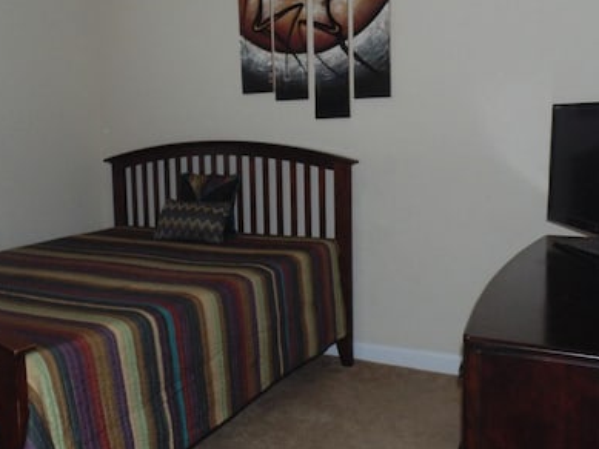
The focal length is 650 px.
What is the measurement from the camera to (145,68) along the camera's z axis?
12.5 feet

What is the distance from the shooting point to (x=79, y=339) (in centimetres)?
175

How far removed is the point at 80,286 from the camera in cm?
234

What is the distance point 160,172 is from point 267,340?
1.56 m

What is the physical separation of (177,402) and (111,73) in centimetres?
251

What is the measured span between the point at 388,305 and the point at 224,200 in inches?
38.7

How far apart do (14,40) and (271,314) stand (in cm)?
212

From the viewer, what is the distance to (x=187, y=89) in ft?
12.2

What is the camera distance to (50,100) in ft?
12.1

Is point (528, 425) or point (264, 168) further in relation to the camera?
point (264, 168)

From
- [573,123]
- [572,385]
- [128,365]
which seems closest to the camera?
[572,385]

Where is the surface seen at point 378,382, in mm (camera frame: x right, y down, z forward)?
(369, 743, 3106)

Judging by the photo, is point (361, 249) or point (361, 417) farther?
point (361, 249)

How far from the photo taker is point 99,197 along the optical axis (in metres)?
4.07

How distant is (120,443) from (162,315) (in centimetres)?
40

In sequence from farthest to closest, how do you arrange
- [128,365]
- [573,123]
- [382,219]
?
[382,219], [573,123], [128,365]

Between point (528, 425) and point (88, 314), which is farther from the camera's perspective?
point (88, 314)

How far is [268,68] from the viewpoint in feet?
11.2

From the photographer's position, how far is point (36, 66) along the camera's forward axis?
3579 millimetres

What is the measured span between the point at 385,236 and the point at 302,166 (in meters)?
0.56

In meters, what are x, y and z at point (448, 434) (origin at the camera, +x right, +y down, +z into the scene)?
(0.58, 0.82, 2.57)

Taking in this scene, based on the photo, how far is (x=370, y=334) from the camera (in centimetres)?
337

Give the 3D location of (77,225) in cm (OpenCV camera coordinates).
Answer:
(-135, 0, 395)
